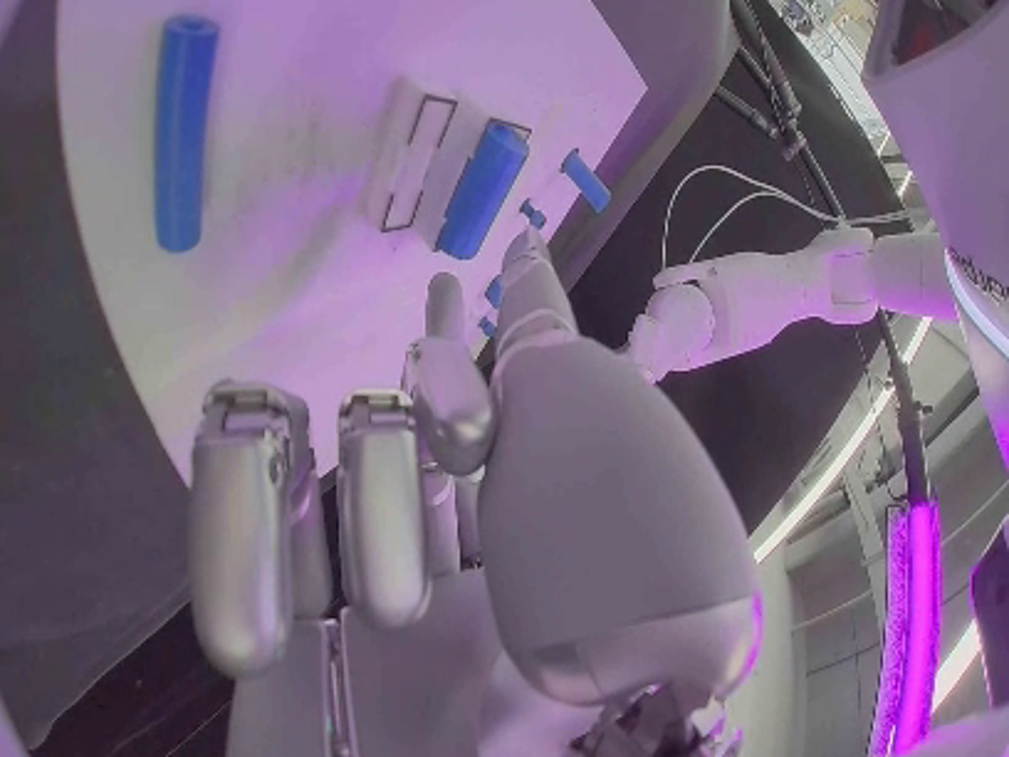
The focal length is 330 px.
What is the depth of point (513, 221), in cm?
26.4
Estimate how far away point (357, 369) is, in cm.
23.8
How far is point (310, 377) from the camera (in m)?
0.193
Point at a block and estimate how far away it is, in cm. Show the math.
Position in the image: (483, 186)
Endpoints: (461, 178), (503, 199)
Span in the image = sqrt((503 - 461)**2 + (199 - 178)**2) = 47 px
Actual span ~ 2.3 cm
Depth = focal length * actual span / span in the image = 330 * 2.3 / 47 = 16.1 cm
